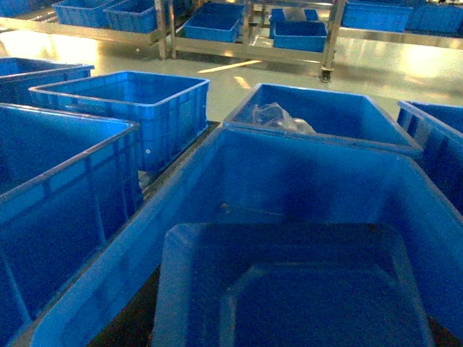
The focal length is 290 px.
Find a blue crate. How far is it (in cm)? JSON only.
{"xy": [357, 113], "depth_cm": 87.5}
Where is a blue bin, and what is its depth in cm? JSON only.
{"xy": [69, 189], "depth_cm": 35.8}
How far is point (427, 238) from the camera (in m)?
0.346
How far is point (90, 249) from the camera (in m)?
0.415
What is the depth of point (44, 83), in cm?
84.4
